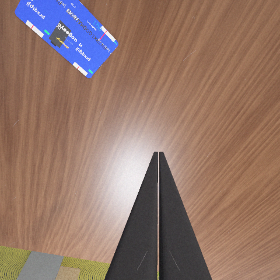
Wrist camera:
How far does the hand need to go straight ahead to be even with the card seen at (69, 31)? 12.2 centimeters.
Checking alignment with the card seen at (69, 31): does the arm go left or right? Left.
